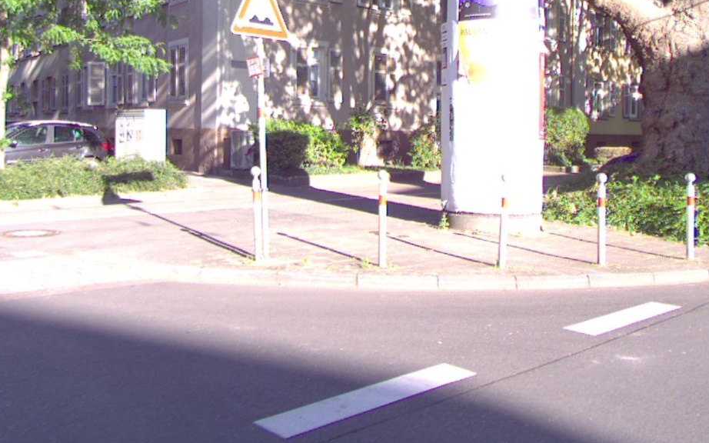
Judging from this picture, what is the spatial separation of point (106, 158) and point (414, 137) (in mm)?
10445

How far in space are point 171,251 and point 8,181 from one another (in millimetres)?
6853

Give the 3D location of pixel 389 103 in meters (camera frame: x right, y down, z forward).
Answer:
(1.12, -3.69, 24.74)

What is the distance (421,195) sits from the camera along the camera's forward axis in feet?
50.9

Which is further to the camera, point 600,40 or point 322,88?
point 600,40

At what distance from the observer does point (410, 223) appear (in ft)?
36.5

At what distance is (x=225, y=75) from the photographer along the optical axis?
2005 cm

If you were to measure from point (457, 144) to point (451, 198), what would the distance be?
74 cm

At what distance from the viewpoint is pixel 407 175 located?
20.4 meters

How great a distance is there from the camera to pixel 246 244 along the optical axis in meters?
8.80

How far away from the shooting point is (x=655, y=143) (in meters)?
13.1

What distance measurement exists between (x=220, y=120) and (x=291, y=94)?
102 inches

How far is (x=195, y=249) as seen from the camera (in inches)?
334

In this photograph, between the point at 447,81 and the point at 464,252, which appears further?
the point at 447,81

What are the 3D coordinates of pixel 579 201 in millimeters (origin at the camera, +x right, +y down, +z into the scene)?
(3489, -319, 12404)

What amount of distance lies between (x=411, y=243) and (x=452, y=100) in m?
2.52

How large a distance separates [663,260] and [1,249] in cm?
715

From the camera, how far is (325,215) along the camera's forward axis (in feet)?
38.6

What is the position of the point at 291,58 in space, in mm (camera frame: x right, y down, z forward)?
(-1806, -4525, 21686)

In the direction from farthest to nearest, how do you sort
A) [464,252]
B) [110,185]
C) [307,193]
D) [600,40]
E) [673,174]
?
1. [600,40]
2. [307,193]
3. [110,185]
4. [673,174]
5. [464,252]

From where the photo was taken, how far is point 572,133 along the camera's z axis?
27369mm

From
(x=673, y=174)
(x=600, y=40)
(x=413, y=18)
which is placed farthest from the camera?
(x=600, y=40)
